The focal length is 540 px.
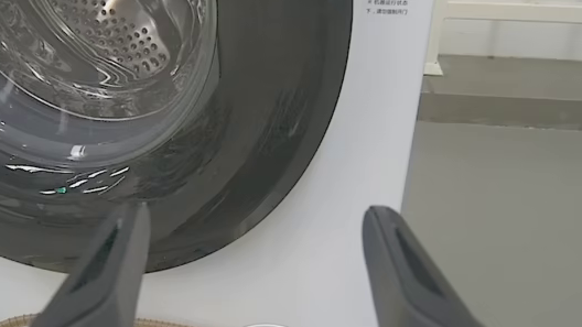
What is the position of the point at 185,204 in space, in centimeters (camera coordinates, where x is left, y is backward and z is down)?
(8.5, -42.9, 3.2)

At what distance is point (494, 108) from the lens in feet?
3.967

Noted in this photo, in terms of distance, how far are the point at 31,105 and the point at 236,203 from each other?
0.231 meters

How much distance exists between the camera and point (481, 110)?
47.93 inches

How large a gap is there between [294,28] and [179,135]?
0.144 m

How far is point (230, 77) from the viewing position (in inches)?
14.97

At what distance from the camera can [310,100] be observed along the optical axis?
36.3 centimetres

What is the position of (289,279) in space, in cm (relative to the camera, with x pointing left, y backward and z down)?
(0.4, -51.4, 10.5)

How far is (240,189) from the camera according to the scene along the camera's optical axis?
41.1cm

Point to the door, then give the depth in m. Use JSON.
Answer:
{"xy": [294, 12], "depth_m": 0.336}

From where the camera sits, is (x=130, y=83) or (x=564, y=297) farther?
(x=564, y=297)

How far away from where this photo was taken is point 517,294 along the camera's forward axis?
0.783 meters

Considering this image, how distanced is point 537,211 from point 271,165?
69.9cm

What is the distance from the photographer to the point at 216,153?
0.407 m

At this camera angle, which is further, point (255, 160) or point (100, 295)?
point (255, 160)

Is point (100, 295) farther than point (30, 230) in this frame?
No

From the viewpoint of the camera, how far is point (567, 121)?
3.981 ft

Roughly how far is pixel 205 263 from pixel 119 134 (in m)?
0.144
